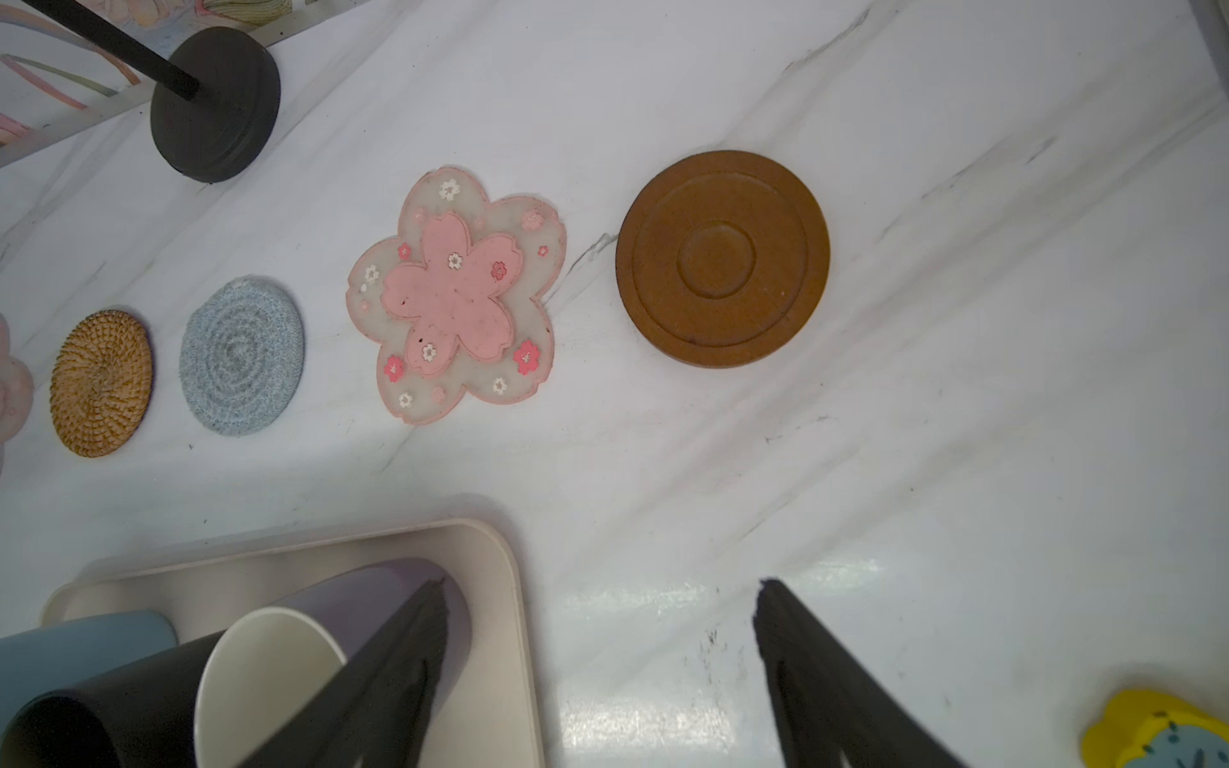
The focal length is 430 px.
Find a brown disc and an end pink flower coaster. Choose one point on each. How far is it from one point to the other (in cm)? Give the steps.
Brown disc: pixel (723, 235), depth ≈ 23.1 cm
End pink flower coaster: pixel (450, 283), depth ≈ 27.4 cm
Offset across the image ≈ 16.2 cm
Depth offset = 27.4 − 23.1 = 4.3 cm
Distance = √(offset across the image² + depth offset²) = √(16.2² + 4.3²) = 16.8 cm
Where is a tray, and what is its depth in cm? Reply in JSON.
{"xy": [484, 729], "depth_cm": 23.7}
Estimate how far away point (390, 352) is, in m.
0.280
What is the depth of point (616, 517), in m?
0.235
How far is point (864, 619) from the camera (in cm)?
20.3
